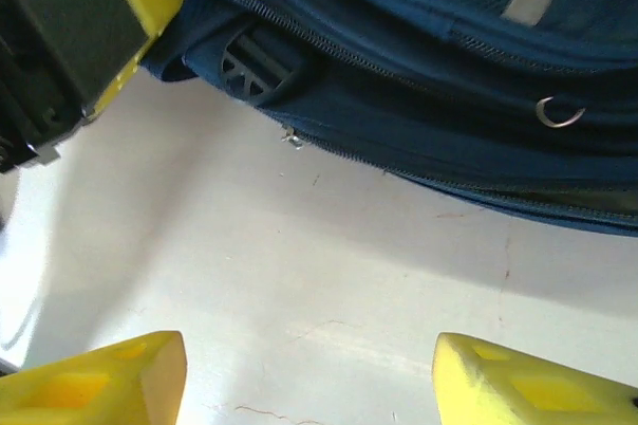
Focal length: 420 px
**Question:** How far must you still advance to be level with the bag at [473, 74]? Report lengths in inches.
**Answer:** 2.9 in

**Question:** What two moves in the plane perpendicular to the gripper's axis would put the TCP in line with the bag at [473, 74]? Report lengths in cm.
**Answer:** 5.5 cm right, 4.9 cm up

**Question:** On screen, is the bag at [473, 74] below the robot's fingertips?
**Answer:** no

